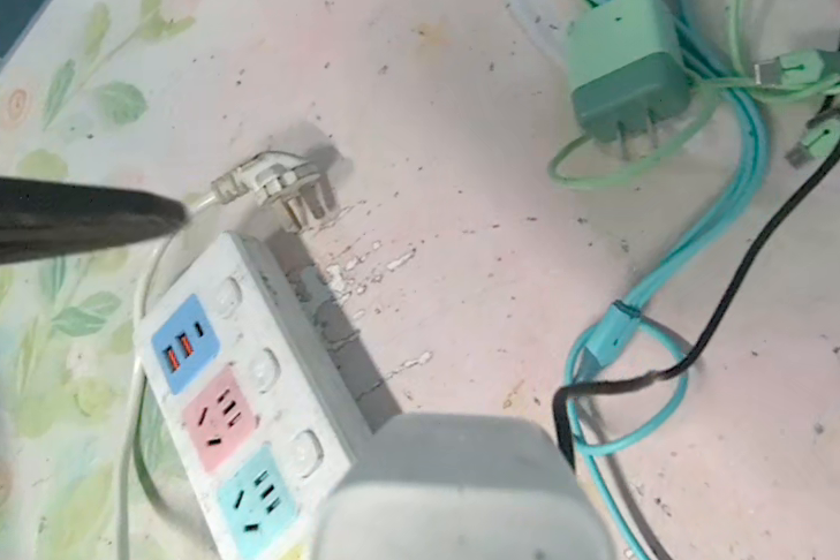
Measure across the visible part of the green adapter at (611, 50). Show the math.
Physical size ≈ 4.3 cm
Edges: (567, 65), (675, 31)
Size in pixels = sqrt((675 - 567)^2 + (65 - 31)^2) = 113 px
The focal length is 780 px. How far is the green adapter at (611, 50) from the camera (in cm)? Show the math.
Distance = focal length * physical size / size in pixels = 780 * 4.3 / 113 = 29.7 cm
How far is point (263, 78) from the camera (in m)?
0.438
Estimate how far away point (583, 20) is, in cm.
32.0
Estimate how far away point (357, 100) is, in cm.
40.3
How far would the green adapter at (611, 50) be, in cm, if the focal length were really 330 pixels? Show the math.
Distance = focal length * physical size / size in pixels = 330 * 4.3 / 113 = 12.6 cm
